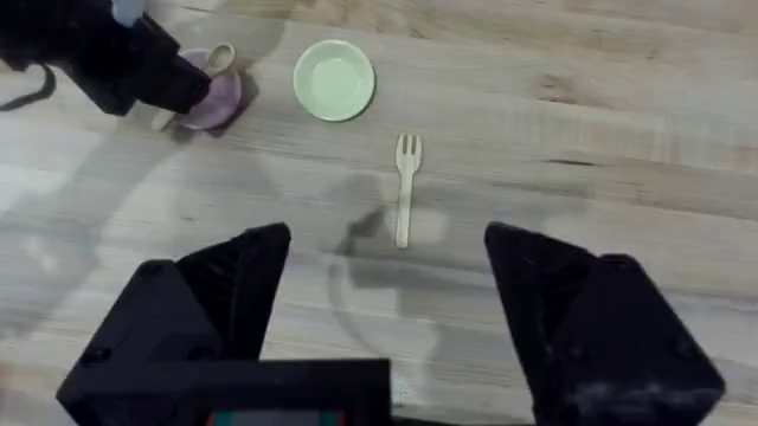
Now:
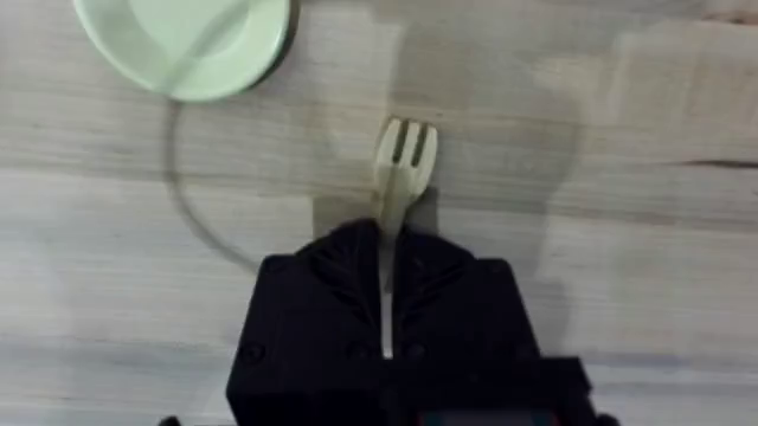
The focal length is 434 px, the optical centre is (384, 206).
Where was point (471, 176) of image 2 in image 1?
[445, 162]
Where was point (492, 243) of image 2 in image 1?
[456, 197]
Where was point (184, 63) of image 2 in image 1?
[327, 106]
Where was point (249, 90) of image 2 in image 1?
[350, 119]
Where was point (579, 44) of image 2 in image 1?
[488, 107]
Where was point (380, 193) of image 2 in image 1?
[403, 165]
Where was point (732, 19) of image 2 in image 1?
[551, 99]
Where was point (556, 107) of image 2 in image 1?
[481, 132]
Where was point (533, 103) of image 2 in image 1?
[471, 130]
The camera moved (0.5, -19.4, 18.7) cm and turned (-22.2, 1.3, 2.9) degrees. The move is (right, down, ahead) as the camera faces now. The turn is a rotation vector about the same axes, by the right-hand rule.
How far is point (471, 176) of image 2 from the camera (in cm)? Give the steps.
Match in image 1: (445, 162)
Lens distortion: small
Without the rotation = (445, 162) rotated by (22.2, -1.3, -2.9) degrees = (435, -28)
Disparity in y = -28 - 176 = -204 px
Pixels from centre = -28 - 206 = -234 px
Depth = (focal length * move down - pixels from centre * move ahead) / disparity = (434 * (-19.4) - (-234) * 18.7) / (-204) = (-8419.6 - (-4375.8)) / (-204) = -4043.8 / (-204) = 19.8 cm
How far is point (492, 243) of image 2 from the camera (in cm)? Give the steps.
Match in image 1: (456, 197)
Lens distortion: small
Without the rotation = (456, 197) rotated by (22.2, -1.3, -2.9) degrees = (447, 15)
Disparity in y = 15 - 243 = -228 px
Pixels from centre = 15 - 206 = -191 px
Depth = (focal length * move down - pixels from centre * move ahead) / disparity = (434 * (-19.4) - (-191) * 18.7) / (-228) = (-8419.6 - (-3571.7)) / (-228) = -4847.9 / (-228) = 21.3 cm
